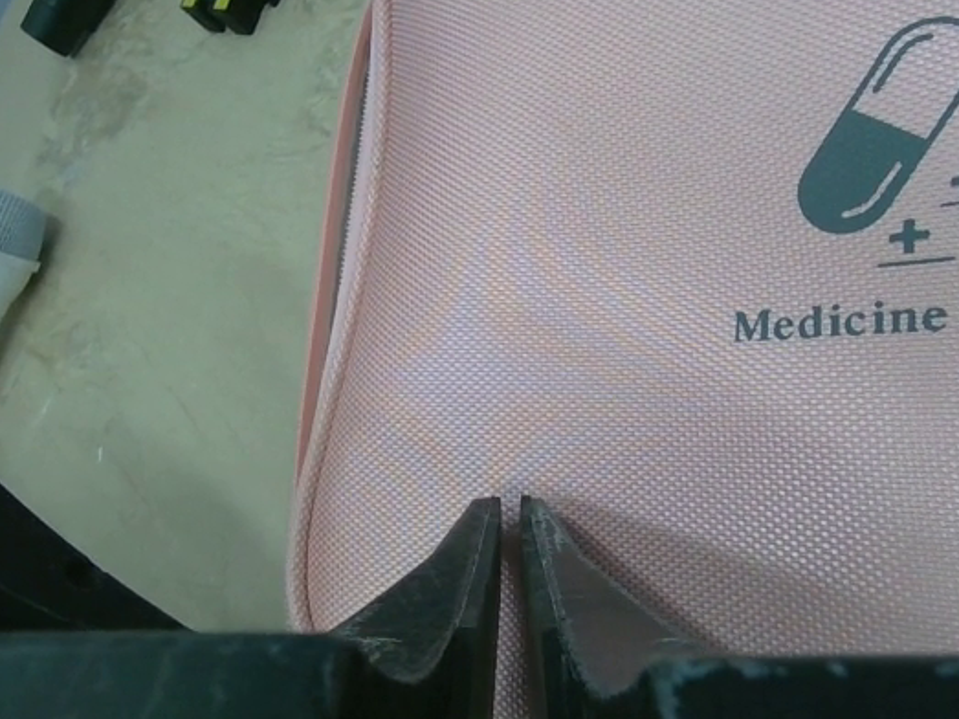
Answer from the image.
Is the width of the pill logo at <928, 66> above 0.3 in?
Yes
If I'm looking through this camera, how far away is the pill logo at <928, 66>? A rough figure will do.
5 in
